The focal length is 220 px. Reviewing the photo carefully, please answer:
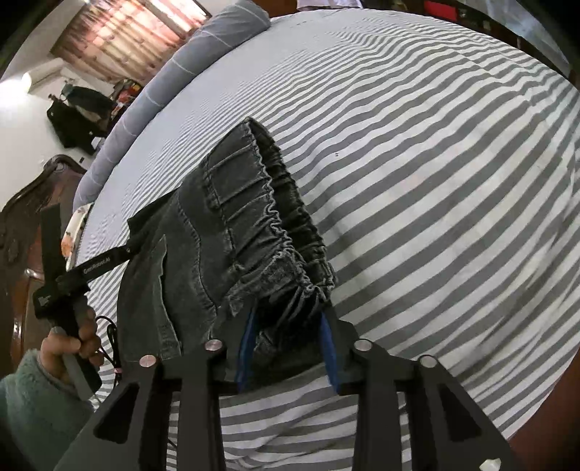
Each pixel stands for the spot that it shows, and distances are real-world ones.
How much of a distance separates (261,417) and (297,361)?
0.209 feet

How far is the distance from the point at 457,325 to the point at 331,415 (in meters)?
0.089

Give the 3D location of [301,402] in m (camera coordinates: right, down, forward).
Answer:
(0.008, 0.099, 0.116)

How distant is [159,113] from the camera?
0.712 m

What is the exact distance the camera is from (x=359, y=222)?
0.134 metres

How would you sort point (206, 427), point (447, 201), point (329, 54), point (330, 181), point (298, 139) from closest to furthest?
point (206, 427)
point (447, 201)
point (330, 181)
point (298, 139)
point (329, 54)

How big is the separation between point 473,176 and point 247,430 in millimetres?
242

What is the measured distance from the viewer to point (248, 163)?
127 mm

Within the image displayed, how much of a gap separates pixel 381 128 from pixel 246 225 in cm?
12.8

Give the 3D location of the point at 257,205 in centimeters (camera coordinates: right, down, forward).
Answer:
(-1.7, -2.1, 12.0)

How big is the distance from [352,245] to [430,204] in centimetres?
5.6

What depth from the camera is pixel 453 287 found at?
9.8 cm

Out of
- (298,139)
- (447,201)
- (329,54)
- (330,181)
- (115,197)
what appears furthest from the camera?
(115,197)

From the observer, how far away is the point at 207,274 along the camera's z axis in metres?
0.138

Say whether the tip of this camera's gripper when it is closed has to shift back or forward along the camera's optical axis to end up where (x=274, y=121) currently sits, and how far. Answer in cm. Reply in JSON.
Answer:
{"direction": "forward", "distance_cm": 8.7}

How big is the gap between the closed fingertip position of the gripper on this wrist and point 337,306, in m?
0.029

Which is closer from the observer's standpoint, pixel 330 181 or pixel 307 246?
pixel 307 246

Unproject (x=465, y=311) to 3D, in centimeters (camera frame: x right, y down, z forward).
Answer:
(9.7, 3.6, 9.0)

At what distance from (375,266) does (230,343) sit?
3.52 inches

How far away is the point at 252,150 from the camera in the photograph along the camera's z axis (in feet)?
0.415

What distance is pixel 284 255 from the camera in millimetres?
103

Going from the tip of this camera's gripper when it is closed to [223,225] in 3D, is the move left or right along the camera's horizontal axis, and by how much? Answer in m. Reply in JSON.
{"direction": "left", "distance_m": 0.041}

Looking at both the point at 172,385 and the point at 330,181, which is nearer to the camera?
the point at 172,385

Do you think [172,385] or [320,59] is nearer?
[172,385]

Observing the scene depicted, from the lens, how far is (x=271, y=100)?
243 mm

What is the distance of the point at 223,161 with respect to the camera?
137mm

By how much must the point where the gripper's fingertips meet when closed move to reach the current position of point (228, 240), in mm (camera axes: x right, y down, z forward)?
(-37, -39, 1)
